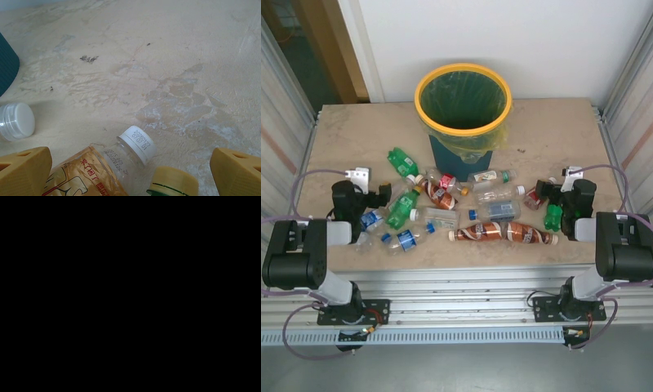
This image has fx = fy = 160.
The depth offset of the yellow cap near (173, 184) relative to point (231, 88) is -9 centimeters.
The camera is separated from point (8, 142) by 18 centimeters.
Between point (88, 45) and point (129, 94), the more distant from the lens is point (88, 45).
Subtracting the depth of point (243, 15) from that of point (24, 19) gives 13 centimeters.
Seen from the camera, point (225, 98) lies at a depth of 18 centimeters.
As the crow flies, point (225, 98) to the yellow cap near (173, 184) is 13 centimeters.
